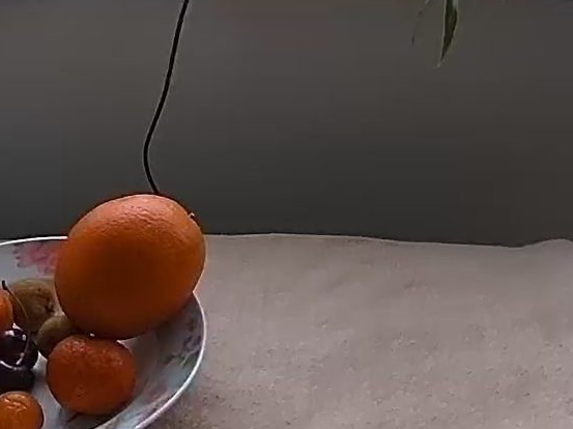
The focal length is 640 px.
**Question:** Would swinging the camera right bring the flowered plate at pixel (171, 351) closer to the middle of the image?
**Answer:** no

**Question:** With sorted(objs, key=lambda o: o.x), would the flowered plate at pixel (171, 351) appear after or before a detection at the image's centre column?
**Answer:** before

